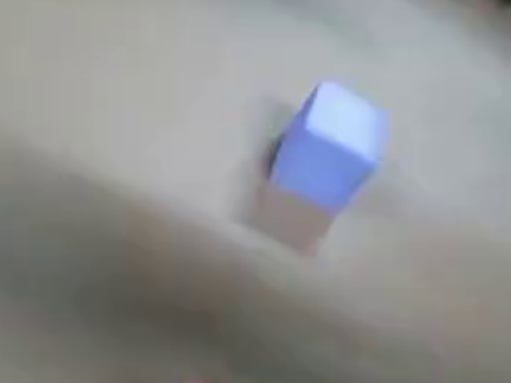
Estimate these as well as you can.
### I need the width of the purple block located at (332, 146).
68 millimetres

